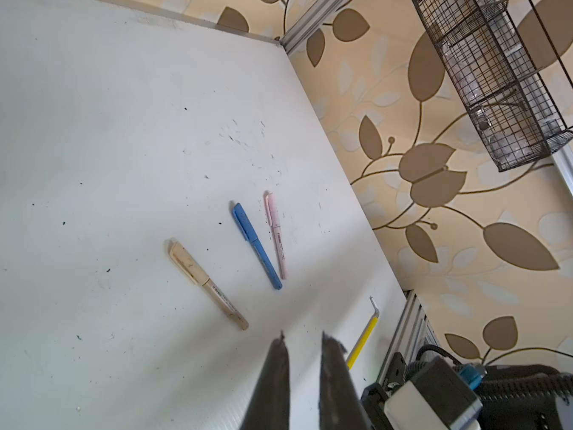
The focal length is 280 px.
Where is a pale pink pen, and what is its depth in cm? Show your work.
Position in the image: (268, 196)
Endpoints: (267, 193), (285, 278)
Apparent size = sqrt((285 - 267)^2 + (278 - 193)^2) = 87 px
Real size: about 13.6 cm
Depth = focal length * real size / apparent size = 280 * 13.6 / 87 = 43.8 cm
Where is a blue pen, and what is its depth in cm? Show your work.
Position in the image: (239, 214)
Endpoints: (234, 205), (278, 289)
Apparent size = sqrt((278 - 234)^2 + (289 - 205)^2) = 95 px
Real size: about 13.4 cm
Depth = focal length * real size / apparent size = 280 * 13.4 / 95 = 39.5 cm
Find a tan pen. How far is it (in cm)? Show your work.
Position in the image: (180, 256)
Endpoints: (170, 245), (246, 329)
Apparent size = sqrt((246 - 170)^2 + (329 - 245)^2) = 113 px
Real size: about 13.6 cm
Depth = focal length * real size / apparent size = 280 * 13.6 / 113 = 33.7 cm
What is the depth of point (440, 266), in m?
0.740
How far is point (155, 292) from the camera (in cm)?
31.0
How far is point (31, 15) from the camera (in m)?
0.321
